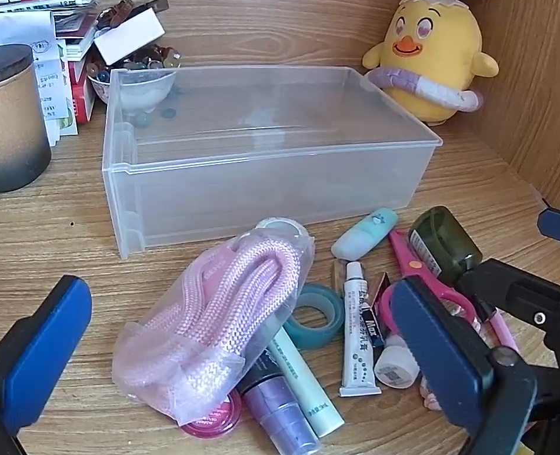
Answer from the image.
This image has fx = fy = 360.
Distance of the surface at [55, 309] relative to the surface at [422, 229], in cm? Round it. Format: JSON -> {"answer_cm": 25}
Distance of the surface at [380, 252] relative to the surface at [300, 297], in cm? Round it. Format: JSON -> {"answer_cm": 9}
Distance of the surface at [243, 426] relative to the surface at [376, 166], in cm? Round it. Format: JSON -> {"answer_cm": 20}
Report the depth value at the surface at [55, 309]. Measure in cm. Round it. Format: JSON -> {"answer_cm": 8}
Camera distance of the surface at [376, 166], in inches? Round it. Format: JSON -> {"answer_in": 11}
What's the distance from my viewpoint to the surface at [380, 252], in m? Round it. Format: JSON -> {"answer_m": 0.28}
